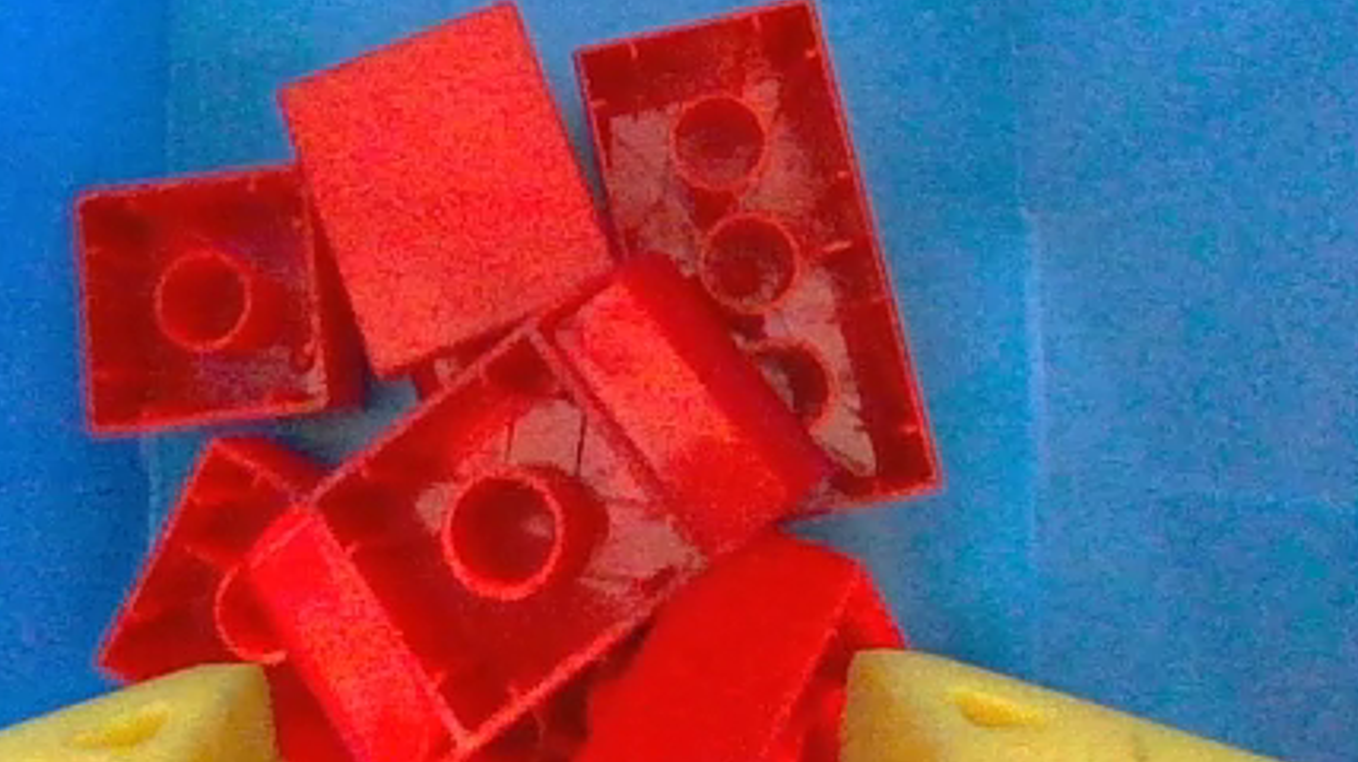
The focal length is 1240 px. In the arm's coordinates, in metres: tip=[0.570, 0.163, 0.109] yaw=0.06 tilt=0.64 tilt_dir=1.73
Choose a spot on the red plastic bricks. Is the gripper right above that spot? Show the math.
Red plastic bricks: at (483, 442)
Spot straight below the gripper: (586, 658)
Error right in the picture ≈ -0.011 m
Error up in the picture ≈ 0.022 m
Picture right, in the arm's axes = (cos(yaw), sin(yaw)) = (cos(0.06), sin(0.06)) = (0.998, 0.060)
Picture up, in the arm's axes = (-sin(yaw), cos(yaw)) = (-0.060, 0.998)
Move = error right × picture right + error up × picture up = -0.011 × (0.998, 0.060) + 0.022 × (-0.060, 0.998) = (-0.012, 0.021) m
Goal = tip + move = (0.570, 0.163) + (-0.012, 0.021) = (0.558, 0.184) m
Length of the move = √((-0.012)² + 0.021²) = 0.024 m
Lined up (within 0.02 m)? 0.024 ≥ 0.02, so no
